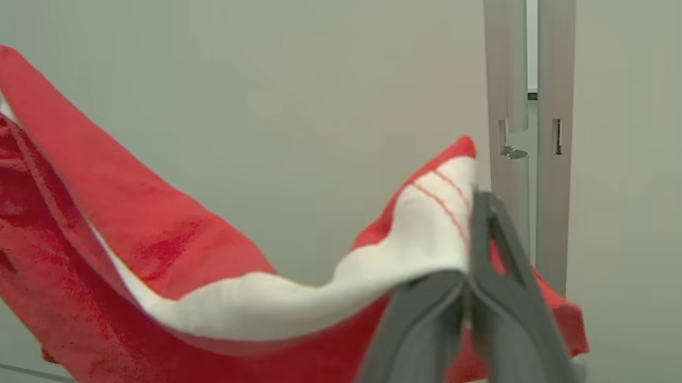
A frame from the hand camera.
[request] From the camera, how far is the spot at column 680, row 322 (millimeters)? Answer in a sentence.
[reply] From the lens, the spot at column 680, row 322 is about 463 millimeters away.
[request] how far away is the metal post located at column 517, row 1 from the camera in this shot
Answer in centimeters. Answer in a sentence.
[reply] The z-distance from the camera to the metal post located at column 517, row 1 is 42.5 centimeters.
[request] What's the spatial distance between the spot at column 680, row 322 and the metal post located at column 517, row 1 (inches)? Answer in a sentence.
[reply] The real-world distance between the spot at column 680, row 322 and the metal post located at column 517, row 1 is approximately 13.7 inches.
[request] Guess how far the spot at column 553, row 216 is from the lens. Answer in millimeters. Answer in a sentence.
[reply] The depth of the spot at column 553, row 216 is 484 millimeters.
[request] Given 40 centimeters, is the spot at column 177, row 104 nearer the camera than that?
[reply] no
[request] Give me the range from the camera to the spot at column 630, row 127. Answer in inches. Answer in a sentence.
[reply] From the lens, the spot at column 630, row 127 is about 16.5 inches away.
